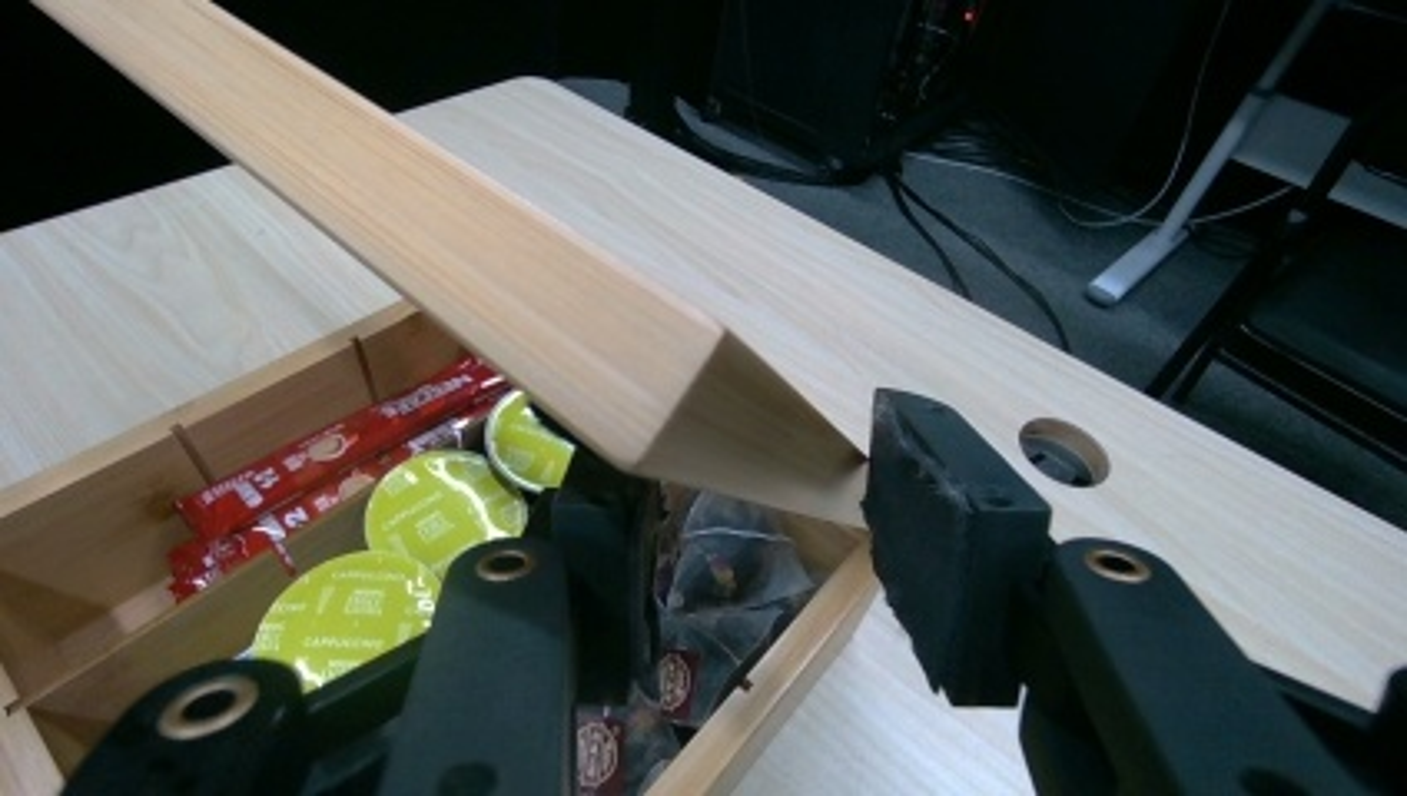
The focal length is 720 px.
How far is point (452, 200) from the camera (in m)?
0.060
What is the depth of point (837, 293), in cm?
47.8
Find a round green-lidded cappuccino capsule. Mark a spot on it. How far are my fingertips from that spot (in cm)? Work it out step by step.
Where the fingertips would meet: at (759, 439), depth: about 11.2 cm
Round green-lidded cappuccino capsule: at (443, 505), depth: about 24.8 cm
Forward = object depth - fingertip depth = 24.8 - 11.2 = 13.6 cm
Right of the fingertips: about -9.8 cm
Down from the fingertips: about 3.1 cm
Straight-line distance = sqrt(forward^2 + right^2 + down^2) = sqrt(13.6^2 + (-9.8)^2 + 3.1^2) = 17.0 cm
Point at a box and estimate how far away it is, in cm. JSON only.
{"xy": [71, 525], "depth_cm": 24.5}
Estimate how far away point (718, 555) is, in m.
0.249
